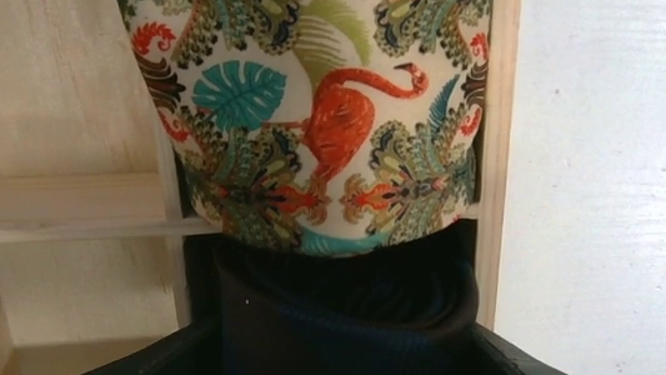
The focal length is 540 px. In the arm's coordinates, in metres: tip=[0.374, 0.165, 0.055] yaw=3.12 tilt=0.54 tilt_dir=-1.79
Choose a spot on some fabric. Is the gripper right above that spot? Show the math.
Fabric: pixel (346, 328)
Spot straight below the gripper: (338, 326)
Offset right in the picture ≈ -0.001 m
Offset up in the picture ≈ 0.020 m
Picture right, in the arm's axes = (cos(yaw), sin(yaw)) = (cos(3.12), sin(3.12)) = (-1.000, 0.022)
Picture up, in the arm's axes = (-sin(yaw), cos(yaw)) = (-0.022, -1.000)
Move = offset right · picture right + offset up · picture up = -0.001 · (-1.000, 0.022) + 0.020 · (-0.022, -1.000) = (0.001, -0.020) m
New position = tip + move = (0.374, 0.165) + (0.001, -0.020) = (0.375, 0.145) m
Length of the move = √(0.001² + (-0.020)²) = 0.02002 m
Lined up (within 0.02 m)? 0.02002 ≥ 0.02, so no
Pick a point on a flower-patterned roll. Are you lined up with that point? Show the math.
Flower-patterned roll: pixel (314, 58)
Spot straight below the gripper: (338, 326)
Offset right in the picture ≈ -0.006 m
Offset up in the picture ≈ 0.069 m
Picture right, in the arm's axes = (cos(yaw), sin(yaw)) = (cos(3.12), sin(3.12)) = (-1.000, 0.022)
Picture up, in the arm's axes = (-sin(yaw), cos(yaw)) = (-0.022, -1.000)
Move = offset right · picture right + offset up · picture up = -0.006 · (-1.000, 0.022) + 0.069 · (-0.022, -1.000) = (0.004, -0.069) m
New position = tip + move = (0.374, 0.165) + (0.004, -0.069) = (0.378, 0.096) m
Length of the move = √(0.004² + (-0.069)²) = 0.069 m
Lined up (within 0.02 m)? 0.069 ≥ 0.02, so no
